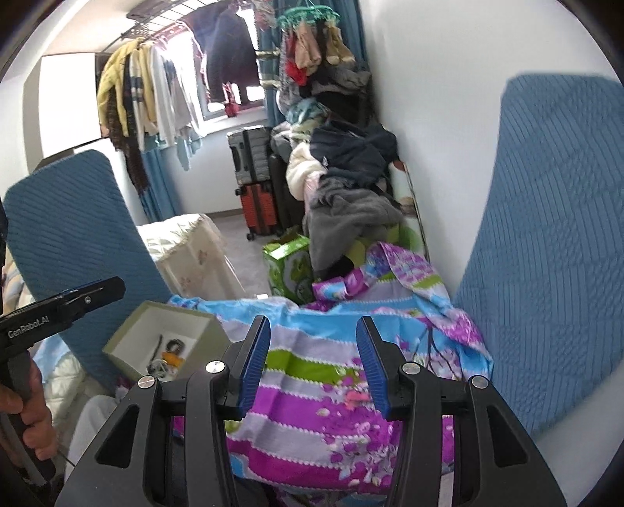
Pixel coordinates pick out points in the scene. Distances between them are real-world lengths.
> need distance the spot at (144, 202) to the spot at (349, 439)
267.5 centimetres
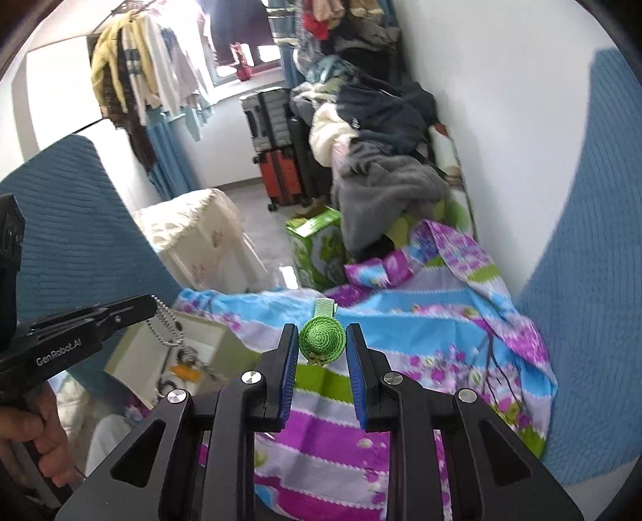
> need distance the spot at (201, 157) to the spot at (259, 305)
224.8 centimetres
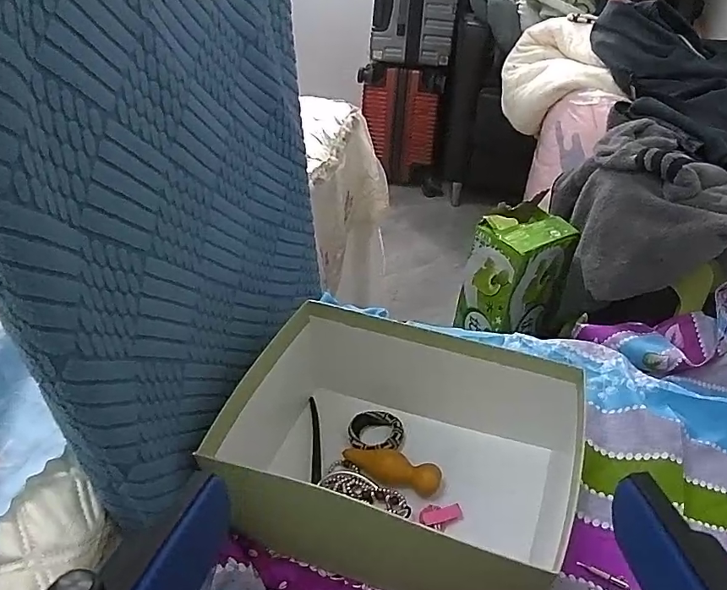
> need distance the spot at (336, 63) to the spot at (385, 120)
71.1 centimetres
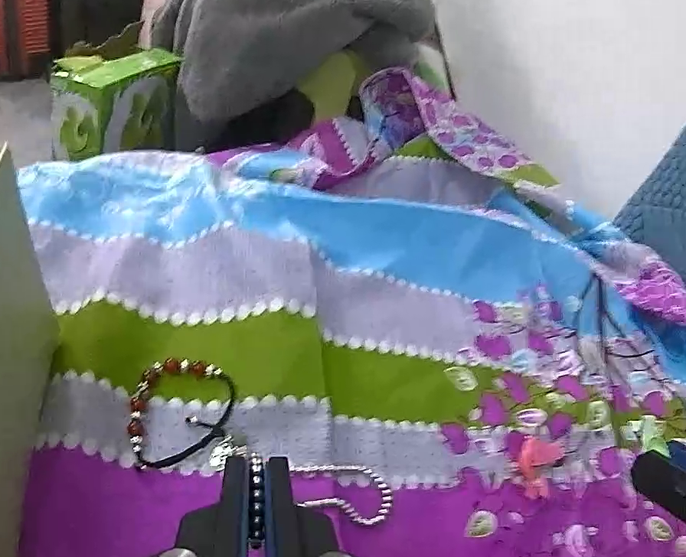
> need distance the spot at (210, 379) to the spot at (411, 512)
11.4 centimetres
